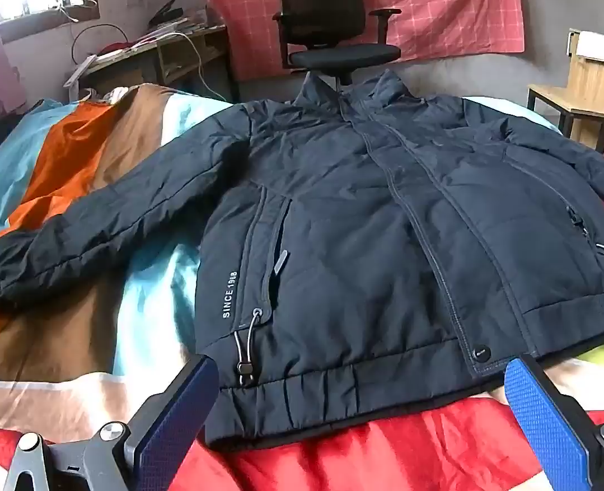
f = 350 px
What depth would a depth sensor at the camera report for the jacket at pixel (384, 229)?

30.5 cm

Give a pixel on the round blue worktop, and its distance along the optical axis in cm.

round blue worktop not visible

